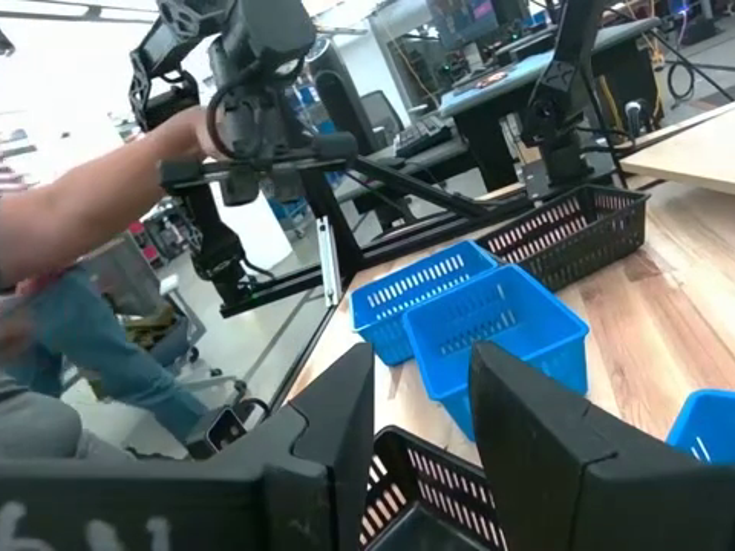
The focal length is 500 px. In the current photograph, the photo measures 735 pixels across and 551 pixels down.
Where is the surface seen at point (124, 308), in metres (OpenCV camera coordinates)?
(-1.304, 0.177, 2.680)

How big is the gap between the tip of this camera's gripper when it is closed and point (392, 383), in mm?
428

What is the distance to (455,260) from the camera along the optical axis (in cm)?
63.9

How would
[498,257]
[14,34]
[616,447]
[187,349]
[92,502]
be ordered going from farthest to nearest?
[14,34], [187,349], [498,257], [616,447], [92,502]

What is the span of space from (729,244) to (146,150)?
57.8 centimetres

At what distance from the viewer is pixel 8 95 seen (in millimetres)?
3550

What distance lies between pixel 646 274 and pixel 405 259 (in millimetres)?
473

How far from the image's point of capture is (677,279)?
46.4 cm

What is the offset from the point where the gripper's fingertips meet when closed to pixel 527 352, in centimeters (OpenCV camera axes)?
(14.1, 5.5, 36.4)

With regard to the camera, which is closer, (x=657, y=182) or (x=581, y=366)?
(x=581, y=366)

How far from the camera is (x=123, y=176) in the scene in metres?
0.49

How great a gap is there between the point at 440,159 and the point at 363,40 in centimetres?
313.1

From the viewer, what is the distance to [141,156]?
485mm

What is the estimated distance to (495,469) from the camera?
8.6 centimetres

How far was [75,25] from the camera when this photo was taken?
3.79 meters

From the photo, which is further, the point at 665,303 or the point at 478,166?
the point at 478,166

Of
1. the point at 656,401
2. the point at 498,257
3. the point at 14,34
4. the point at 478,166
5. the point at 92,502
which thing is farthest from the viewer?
the point at 14,34

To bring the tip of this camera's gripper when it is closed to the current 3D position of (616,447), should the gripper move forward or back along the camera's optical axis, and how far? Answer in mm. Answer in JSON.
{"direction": "back", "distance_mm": 48}

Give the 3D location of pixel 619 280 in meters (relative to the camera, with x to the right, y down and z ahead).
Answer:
(0.261, 0.006, 0.507)

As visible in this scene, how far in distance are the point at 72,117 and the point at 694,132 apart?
14.063 ft

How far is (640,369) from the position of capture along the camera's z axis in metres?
0.38

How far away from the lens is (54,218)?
49.6 centimetres

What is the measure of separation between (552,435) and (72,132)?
4.53 m

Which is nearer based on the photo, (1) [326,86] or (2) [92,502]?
(2) [92,502]

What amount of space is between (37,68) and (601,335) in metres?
4.44

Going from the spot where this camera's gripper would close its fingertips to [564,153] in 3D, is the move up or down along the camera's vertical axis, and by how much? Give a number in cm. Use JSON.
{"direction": "up", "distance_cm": 19.8}

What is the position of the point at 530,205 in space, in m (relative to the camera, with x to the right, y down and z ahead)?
(0.274, -0.117, 0.828)
